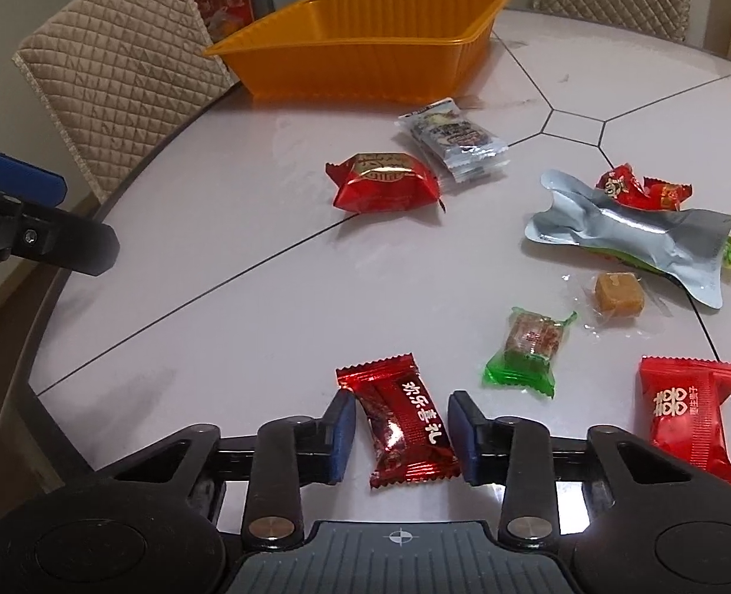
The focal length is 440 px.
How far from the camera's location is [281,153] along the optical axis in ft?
1.09

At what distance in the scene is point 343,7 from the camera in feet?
1.54

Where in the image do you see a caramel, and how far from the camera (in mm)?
[618,292], 178 mm

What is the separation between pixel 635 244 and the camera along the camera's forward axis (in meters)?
0.19

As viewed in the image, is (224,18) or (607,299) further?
(224,18)

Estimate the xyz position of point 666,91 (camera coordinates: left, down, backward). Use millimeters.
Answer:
(-297, -208, -329)

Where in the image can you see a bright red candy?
(691, 415)

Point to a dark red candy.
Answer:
(406, 426)

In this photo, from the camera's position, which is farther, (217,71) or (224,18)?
(224,18)

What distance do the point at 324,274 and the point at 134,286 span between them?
0.439ft

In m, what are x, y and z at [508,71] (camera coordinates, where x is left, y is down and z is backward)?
(-0.138, -0.225, -0.380)

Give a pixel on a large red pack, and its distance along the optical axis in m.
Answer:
[387,182], 0.237 m

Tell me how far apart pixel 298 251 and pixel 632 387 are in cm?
19.1

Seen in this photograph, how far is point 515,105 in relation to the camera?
1.085ft

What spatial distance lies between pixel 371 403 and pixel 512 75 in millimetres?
356

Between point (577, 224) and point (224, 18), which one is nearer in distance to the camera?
point (577, 224)

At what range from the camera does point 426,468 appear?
0.15m

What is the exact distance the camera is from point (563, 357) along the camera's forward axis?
0.592 feet

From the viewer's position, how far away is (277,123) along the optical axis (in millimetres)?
373

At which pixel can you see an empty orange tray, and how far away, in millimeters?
[460,42], 270 millimeters

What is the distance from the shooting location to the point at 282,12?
1.468 feet

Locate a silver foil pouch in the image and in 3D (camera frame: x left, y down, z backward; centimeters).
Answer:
[632,233], at (-13.2, -3.2, -18.9)

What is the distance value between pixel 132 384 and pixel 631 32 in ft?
2.29
